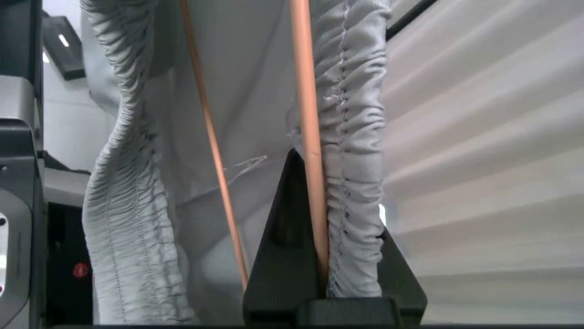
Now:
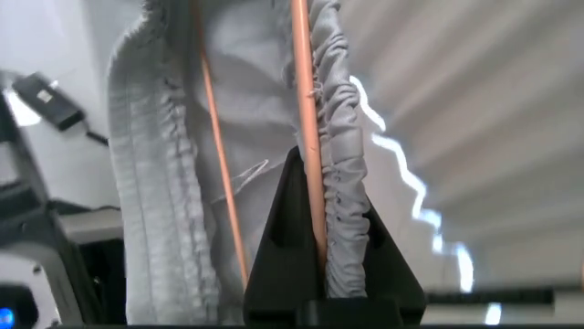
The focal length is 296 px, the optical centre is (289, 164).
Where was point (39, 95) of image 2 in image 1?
[60, 38]
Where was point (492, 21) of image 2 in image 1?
[504, 124]
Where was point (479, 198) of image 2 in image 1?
[444, 283]
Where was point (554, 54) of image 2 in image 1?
[550, 173]
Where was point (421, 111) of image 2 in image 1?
[414, 182]
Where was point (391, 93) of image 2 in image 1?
[391, 156]
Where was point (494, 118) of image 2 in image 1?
[480, 212]
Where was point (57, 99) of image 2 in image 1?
[72, 48]
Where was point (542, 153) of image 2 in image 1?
[515, 260]
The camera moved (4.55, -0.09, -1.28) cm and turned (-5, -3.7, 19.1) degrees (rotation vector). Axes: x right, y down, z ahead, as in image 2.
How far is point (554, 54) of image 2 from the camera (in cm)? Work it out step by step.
Same point in image 1: (550, 173)
Lens distortion: too large to triangulate
Depth ≈ 87.5 cm
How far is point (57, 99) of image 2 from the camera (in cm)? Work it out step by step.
Same point in image 1: (72, 48)
Lens distortion: small
With the camera's turn undone = (72, 48) rotated by (5, 3.7, -19.1) degrees = (66, 98)
Disparity in x = 66 - 57 = 9 px, too small to triangulate
Depth ≈ 99.7 cm
